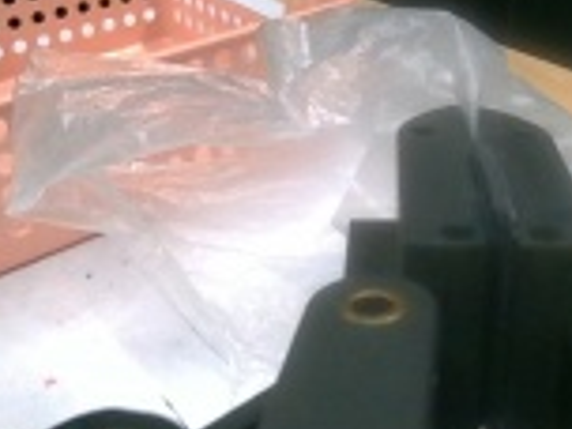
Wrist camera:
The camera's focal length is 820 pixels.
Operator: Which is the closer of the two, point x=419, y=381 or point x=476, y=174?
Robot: point x=419, y=381
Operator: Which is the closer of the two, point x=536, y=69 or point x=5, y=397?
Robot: point x=5, y=397
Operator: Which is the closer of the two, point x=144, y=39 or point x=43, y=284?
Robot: point x=43, y=284
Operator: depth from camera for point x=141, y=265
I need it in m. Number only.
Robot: 0.374
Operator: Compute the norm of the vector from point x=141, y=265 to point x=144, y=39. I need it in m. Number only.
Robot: 0.259
